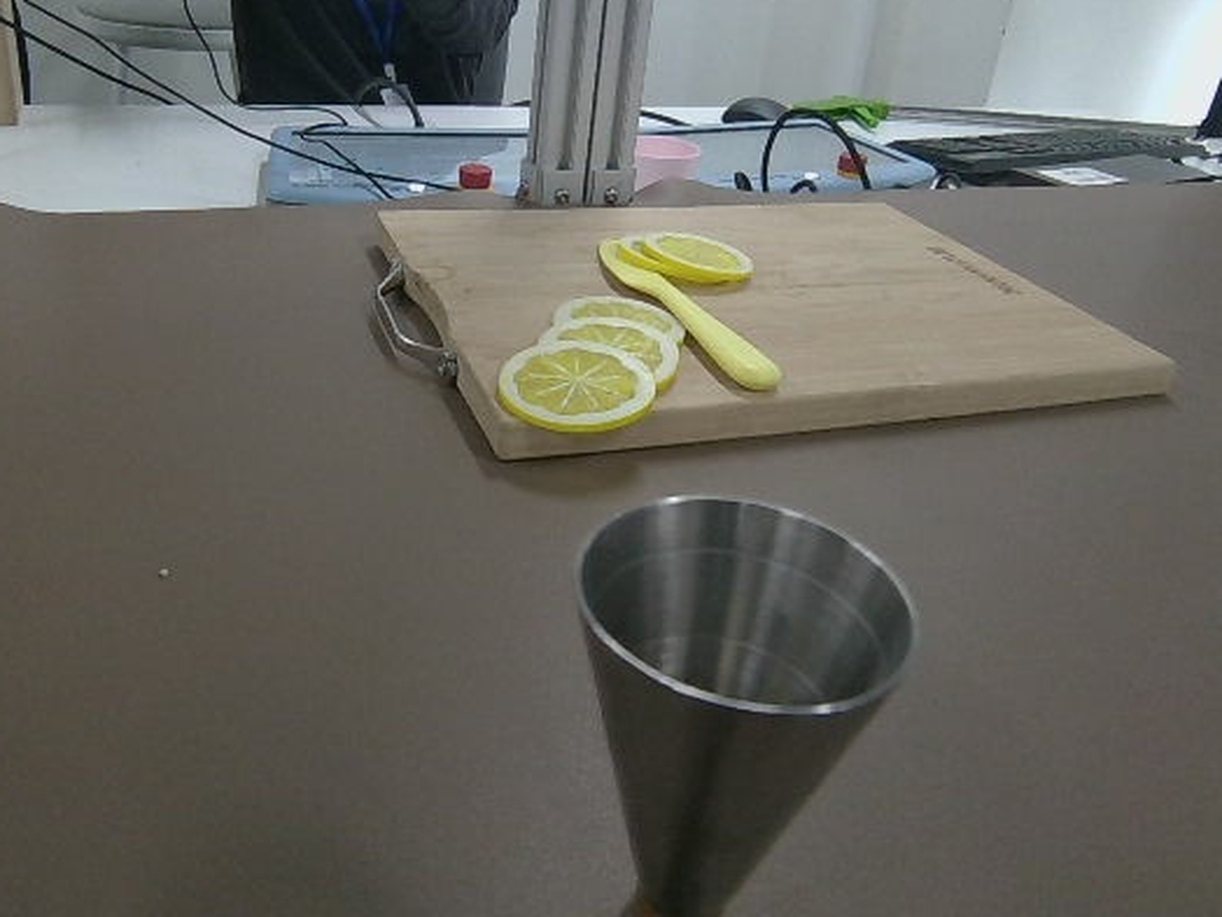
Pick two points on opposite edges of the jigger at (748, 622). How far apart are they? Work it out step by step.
True size ≈ 4.8 cm
Edges: (730, 500), (781, 832)
Size in the image = √((781 - 730)² + (832 - 500)²) = 336 px
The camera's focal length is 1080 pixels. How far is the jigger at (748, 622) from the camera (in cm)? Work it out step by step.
Distance = focal length · true size / size in the image = 1080 · 4.8 / 336 = 15.4 cm
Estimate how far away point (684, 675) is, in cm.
16.9
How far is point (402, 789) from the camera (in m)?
0.259
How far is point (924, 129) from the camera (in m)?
1.466
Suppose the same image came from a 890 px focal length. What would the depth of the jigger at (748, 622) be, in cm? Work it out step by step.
Distance = focal length · true size / size in the image = 890 · 4.8 / 336 = 12.7 cm
